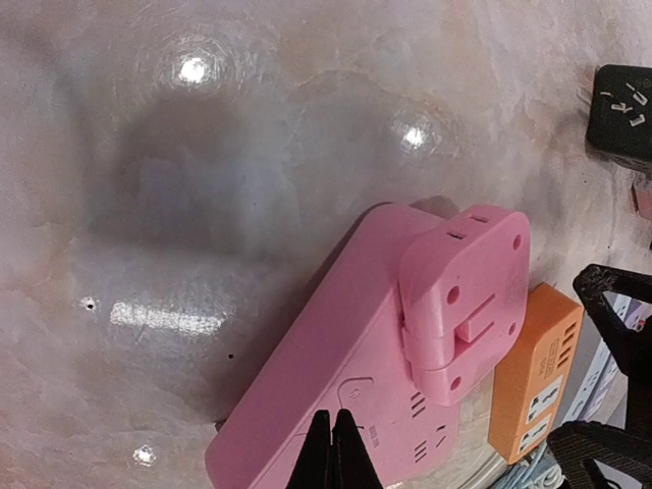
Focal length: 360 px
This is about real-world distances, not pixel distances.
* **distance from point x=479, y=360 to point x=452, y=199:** 6.9 cm
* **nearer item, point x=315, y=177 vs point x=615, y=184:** Point x=315, y=177
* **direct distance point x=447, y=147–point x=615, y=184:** 18.2 cm
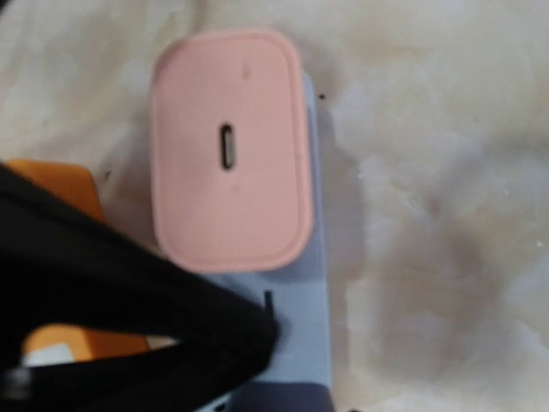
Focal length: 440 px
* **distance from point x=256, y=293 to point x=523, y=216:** 8.7 cm
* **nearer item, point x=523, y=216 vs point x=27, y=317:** Point x=27, y=317
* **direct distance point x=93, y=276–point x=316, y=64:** 10.7 cm
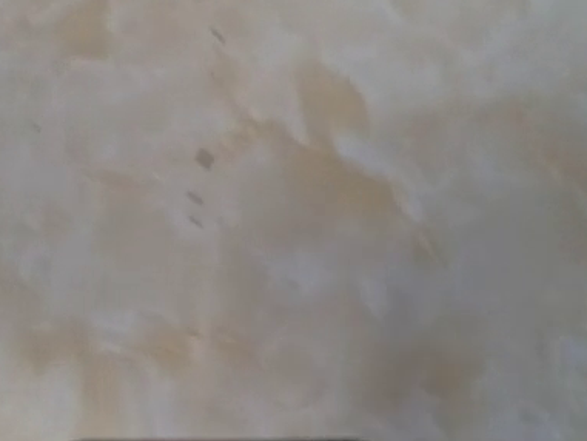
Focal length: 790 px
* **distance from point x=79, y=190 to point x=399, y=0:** 11.1 cm
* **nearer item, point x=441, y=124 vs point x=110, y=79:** Point x=441, y=124
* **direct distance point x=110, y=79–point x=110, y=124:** 1.6 cm
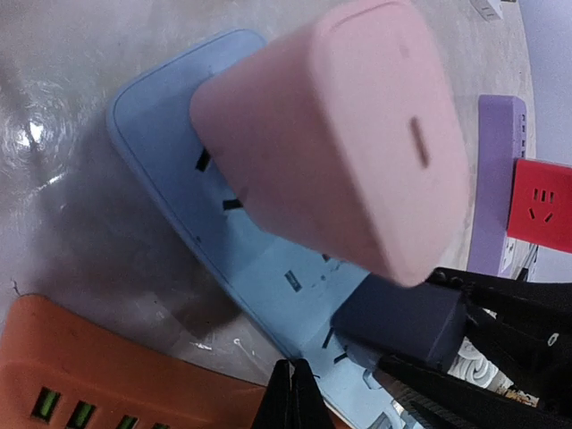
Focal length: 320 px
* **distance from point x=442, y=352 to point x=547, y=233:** 16.8 cm
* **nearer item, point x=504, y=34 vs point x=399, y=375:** Point x=399, y=375
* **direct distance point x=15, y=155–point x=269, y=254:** 7.5 cm
